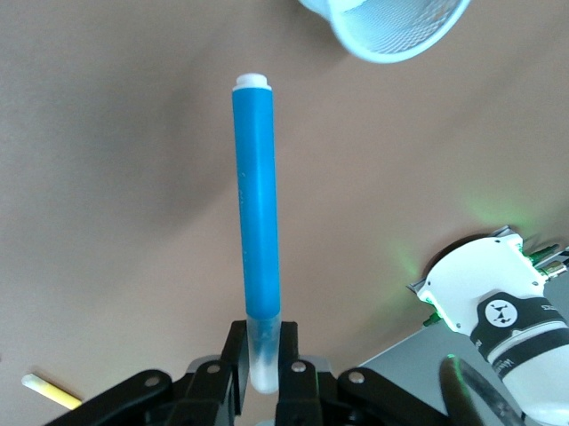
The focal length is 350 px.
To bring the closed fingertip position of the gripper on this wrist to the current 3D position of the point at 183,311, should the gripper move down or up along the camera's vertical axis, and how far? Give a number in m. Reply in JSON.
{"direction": "down", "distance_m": 0.078}

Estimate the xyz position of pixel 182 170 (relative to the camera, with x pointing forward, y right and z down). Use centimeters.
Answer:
(33.2, -10.0, -4.2)

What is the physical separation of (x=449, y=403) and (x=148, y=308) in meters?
0.441

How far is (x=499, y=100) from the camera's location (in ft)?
1.207

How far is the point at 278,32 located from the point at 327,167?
14.8 cm

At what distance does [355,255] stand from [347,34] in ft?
1.147

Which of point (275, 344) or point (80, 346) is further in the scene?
point (80, 346)

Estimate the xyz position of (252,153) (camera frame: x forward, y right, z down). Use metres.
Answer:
(0.124, -0.012, -0.022)

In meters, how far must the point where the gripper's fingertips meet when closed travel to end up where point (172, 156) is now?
0.215

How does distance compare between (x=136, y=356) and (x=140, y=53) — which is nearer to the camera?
(x=140, y=53)

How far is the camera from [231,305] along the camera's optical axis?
503mm

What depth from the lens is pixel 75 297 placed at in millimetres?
412

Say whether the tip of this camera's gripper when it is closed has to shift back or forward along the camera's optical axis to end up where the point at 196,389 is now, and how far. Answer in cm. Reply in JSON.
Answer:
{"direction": "back", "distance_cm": 5.8}

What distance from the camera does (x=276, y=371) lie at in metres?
0.150

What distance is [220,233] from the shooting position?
401mm

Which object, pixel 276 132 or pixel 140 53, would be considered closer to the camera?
pixel 140 53

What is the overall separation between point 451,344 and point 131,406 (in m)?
0.752

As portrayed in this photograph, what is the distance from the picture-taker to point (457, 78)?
33.7cm

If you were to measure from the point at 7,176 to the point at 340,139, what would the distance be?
305 millimetres

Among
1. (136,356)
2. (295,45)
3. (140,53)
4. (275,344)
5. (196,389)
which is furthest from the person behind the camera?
(136,356)

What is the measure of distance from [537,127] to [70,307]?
610mm

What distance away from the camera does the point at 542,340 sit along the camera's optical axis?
431 mm

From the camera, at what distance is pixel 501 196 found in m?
0.486

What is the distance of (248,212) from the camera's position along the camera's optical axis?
0.427 feet

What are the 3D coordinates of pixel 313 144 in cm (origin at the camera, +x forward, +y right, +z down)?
(34.8, 2.7, -7.1)

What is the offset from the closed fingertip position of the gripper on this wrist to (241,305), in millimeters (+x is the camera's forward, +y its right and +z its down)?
(345, -56, 76)

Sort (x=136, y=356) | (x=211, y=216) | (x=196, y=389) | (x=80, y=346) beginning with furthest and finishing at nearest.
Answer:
1. (x=136, y=356)
2. (x=80, y=346)
3. (x=211, y=216)
4. (x=196, y=389)
